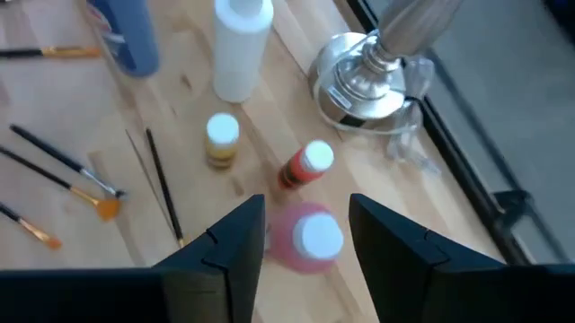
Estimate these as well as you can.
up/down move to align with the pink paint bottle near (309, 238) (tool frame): Down: 0.05 m
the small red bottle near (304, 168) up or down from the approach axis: Down
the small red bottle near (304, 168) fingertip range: 0.16 m
